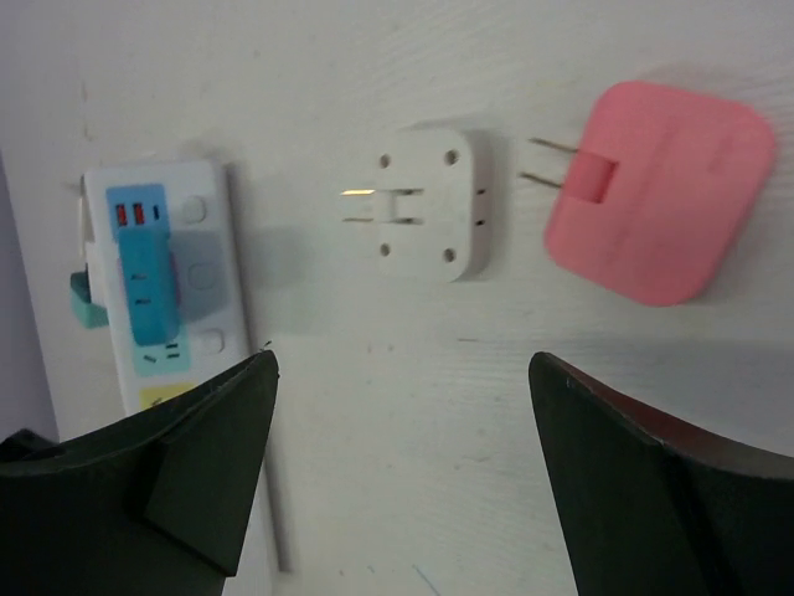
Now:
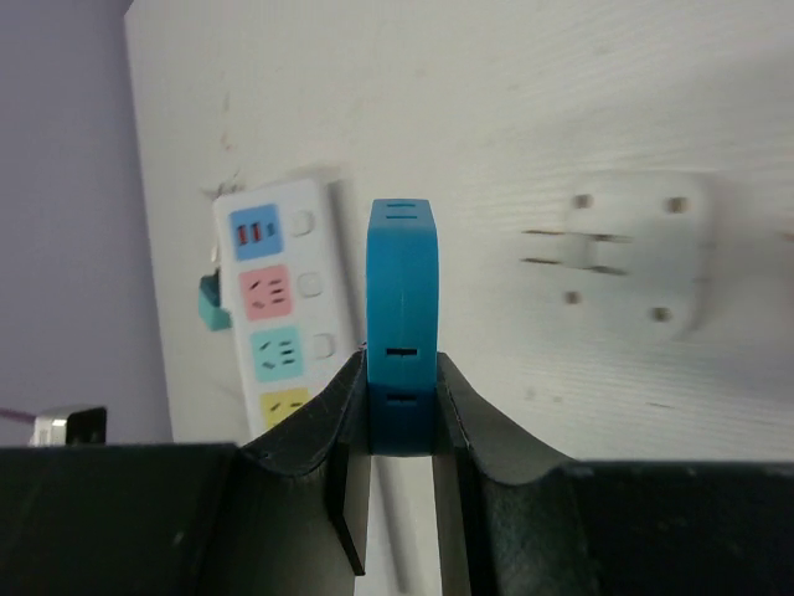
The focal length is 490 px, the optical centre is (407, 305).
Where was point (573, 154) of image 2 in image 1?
[382, 121]
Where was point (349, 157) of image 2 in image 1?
[201, 138]
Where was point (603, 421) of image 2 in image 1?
[426, 362]
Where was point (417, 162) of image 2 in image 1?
[259, 138]
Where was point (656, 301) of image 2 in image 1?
[445, 243]
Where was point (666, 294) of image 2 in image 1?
[452, 237]
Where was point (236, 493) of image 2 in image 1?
on the gripper
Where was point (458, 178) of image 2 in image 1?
[294, 151]
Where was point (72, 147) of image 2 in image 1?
out of view
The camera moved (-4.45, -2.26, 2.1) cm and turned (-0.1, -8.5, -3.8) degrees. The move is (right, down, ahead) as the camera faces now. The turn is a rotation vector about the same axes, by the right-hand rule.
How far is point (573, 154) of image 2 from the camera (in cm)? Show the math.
In image 1: (382, 121)
Lens distortion: small
With the camera's turn undone = (382, 121) rotated by (0.1, 8.5, 3.8) degrees = (467, 120)
Shift in x = 467 − 573 = -106 px
Pixels from centre = 467 − 407 = 60 px
Depth = (focal length × move right − pixels from centre × move ahead) / shift = (490 × (-4.45) − 60 × 2.1) / (-106) = (-2180.5 − 126) / (-106) = -2306.5 / (-106) = 21.8 cm
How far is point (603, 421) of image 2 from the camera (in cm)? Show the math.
In image 1: (426, 362)
Lens distortion: small
With the camera's turn undone = (426, 362) rotated by (0.1, 8.5, 3.8) degrees = (496, 366)
Shift in x = 496 − 603 = -107 px
Pixels from centre = 496 − 407 = 89 px
Depth = (focal length × move right − pixels from centre × move ahead) / shift = (490 × (-4.45) − 89 × 2.1) / (-107) = (-2180.5 − 186.9) / (-107) = -2367.4 / (-107) = 22.1 cm
